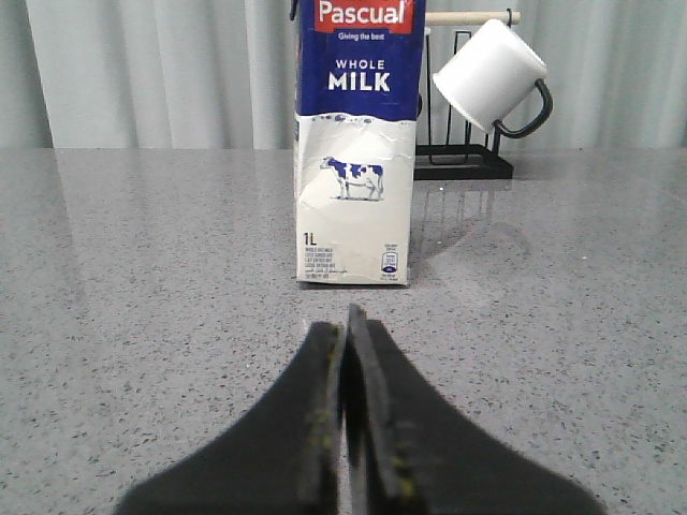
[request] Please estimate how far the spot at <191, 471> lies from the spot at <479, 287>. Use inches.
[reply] 12.4
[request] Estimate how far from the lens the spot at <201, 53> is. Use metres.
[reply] 0.728
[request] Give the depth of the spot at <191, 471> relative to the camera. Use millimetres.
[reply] 61
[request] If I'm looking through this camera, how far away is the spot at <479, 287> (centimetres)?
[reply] 35.5
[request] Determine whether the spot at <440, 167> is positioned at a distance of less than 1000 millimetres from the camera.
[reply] yes
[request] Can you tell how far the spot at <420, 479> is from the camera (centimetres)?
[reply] 6.0
